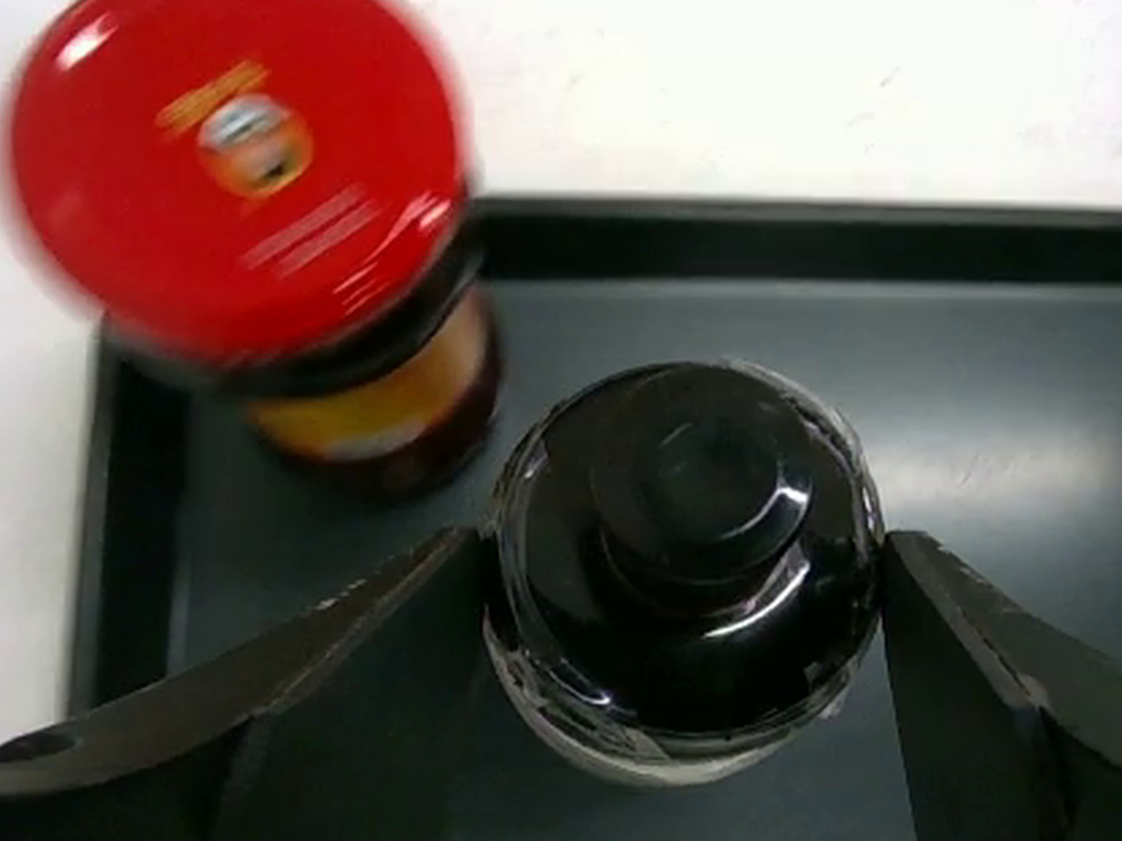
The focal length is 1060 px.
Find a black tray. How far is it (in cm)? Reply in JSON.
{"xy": [1107, 402], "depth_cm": 31.4}
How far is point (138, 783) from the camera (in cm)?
6.4
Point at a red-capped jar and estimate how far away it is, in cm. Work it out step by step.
Location: (238, 154)
Opposite edges: (168, 372), (408, 21)
Apparent size = sqrt((408 - 168)**2 + (372 - 21)**2) = 425 px
Real size ~ 6.6 cm
Distance from the camera = focal length * real size / apparent size = 1060 * 6.6 / 425 = 16.5 cm
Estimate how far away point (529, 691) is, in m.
0.143
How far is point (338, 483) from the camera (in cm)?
26.0
